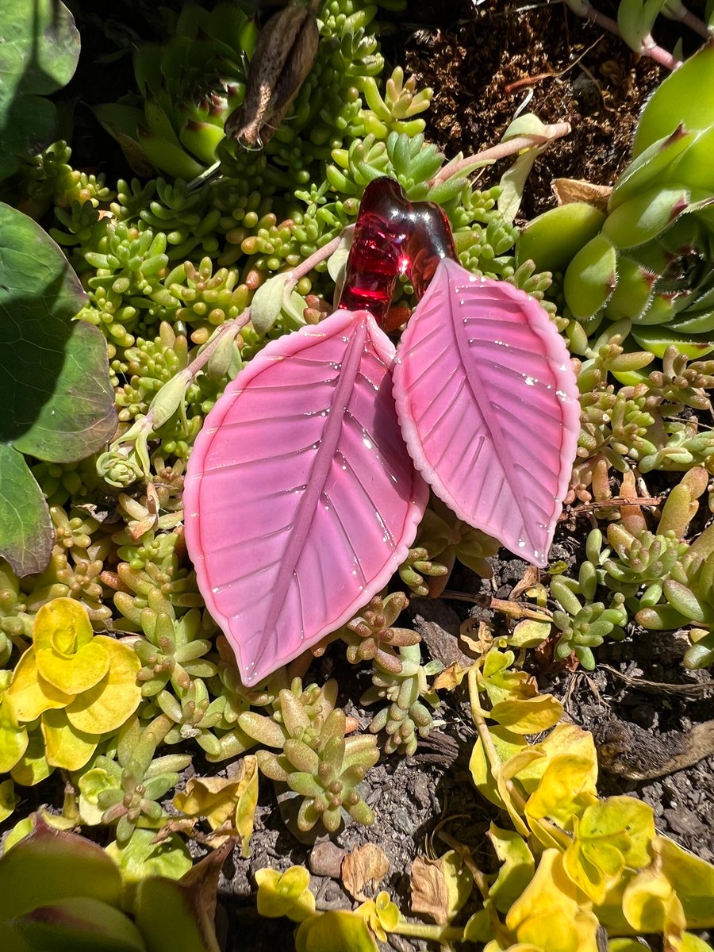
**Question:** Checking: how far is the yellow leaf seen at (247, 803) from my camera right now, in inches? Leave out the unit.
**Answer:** 6.2

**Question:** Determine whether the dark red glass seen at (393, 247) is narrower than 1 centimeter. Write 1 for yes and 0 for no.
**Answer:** 0

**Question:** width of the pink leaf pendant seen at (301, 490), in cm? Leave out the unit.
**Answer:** 4.0

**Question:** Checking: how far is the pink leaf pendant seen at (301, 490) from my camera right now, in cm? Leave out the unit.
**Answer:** 16.7

